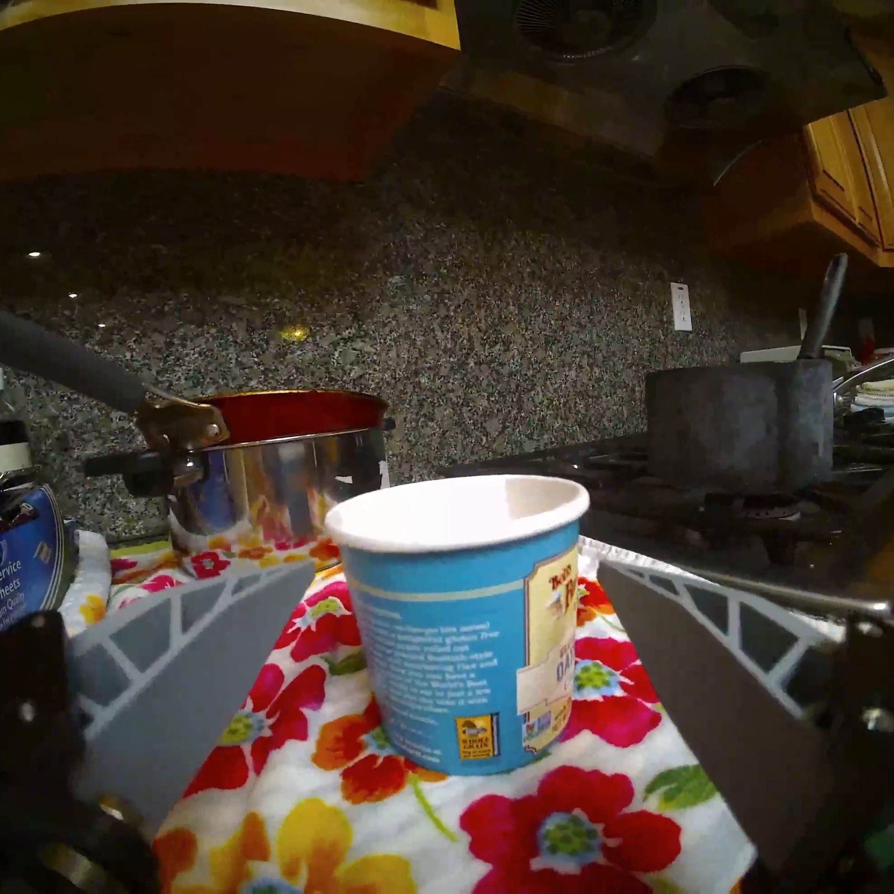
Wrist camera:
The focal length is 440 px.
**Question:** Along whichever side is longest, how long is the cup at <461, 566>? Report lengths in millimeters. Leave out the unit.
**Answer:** 109

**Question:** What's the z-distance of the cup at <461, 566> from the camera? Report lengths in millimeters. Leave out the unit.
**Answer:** 110

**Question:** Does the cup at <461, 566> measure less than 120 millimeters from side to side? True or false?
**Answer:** true

